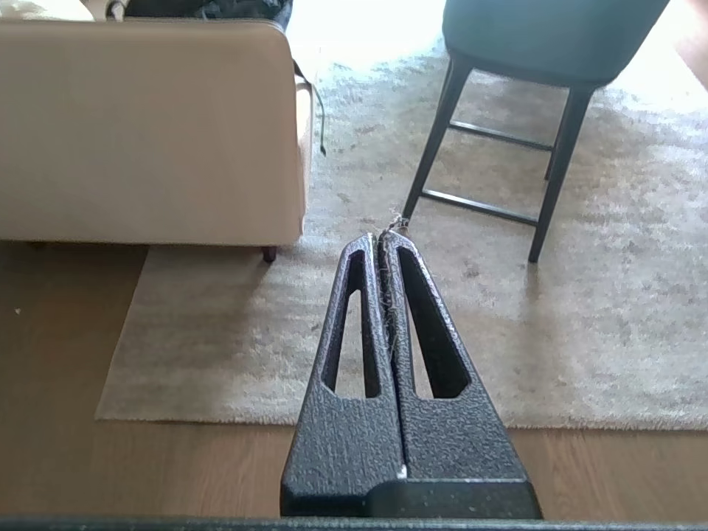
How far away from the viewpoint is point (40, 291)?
1.192 metres

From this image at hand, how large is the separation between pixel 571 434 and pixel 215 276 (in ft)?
3.007

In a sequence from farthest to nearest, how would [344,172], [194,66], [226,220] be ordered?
1. [344,172]
2. [226,220]
3. [194,66]

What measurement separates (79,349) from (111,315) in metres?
0.108

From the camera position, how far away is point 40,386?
1041 millimetres

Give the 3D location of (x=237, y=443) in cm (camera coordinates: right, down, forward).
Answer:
(-24.6, 37.3, 98.5)

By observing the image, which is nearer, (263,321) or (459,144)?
(263,321)

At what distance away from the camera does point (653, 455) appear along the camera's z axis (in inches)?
40.03

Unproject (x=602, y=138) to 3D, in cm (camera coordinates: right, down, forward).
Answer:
(85.4, -43.8, 166.2)

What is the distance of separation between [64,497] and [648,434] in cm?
121.8

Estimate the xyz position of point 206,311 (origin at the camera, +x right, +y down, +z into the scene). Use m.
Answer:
(-0.368, 0.115, 1.167)

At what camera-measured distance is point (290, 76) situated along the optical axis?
0.803 meters

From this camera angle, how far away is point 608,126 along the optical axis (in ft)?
5.598

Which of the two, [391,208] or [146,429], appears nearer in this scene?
[146,429]

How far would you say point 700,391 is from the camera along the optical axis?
111.4 centimetres

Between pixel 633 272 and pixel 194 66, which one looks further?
pixel 633 272

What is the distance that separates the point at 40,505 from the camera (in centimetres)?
88.9

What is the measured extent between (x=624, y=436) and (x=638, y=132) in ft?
3.754

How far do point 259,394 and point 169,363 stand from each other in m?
0.227

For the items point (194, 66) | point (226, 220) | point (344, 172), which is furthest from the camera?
point (344, 172)

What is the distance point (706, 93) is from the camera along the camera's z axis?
187.8 cm

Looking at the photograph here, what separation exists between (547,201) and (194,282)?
0.918 metres

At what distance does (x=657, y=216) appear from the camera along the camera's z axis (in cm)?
144.2
